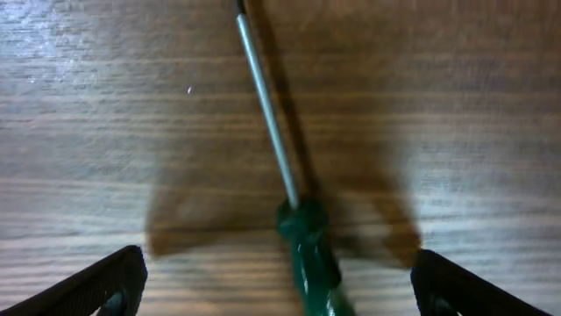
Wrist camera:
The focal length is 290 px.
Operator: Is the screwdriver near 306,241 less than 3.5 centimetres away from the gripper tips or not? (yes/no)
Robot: yes
